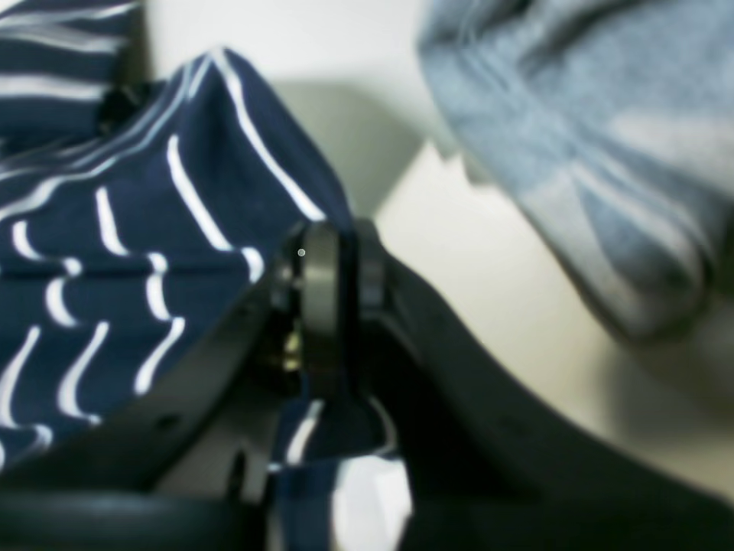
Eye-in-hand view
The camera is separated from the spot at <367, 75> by 18 cm.
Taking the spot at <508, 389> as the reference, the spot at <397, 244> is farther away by 10 cm.
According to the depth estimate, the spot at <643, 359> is 16 cm from the camera.
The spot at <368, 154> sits 18 cm from the camera.
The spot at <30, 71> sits 17 cm from the camera.
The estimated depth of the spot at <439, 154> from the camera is 17 cm.
